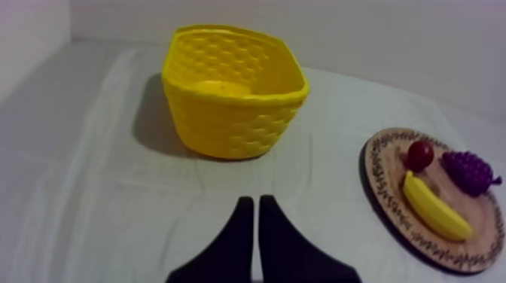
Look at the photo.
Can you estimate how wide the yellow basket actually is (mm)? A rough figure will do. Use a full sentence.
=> The yellow basket measures 171 millimetres across.
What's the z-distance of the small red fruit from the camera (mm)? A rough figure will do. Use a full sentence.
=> The distance from the camera to the small red fruit comes out to 446 millimetres.
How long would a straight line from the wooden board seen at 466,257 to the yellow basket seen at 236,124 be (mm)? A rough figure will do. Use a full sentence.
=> The Euclidean distance from the wooden board seen at 466,257 to the yellow basket seen at 236,124 measures 391 millimetres.
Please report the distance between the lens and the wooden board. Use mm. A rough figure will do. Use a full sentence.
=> The wooden board sits 324 millimetres from the camera.
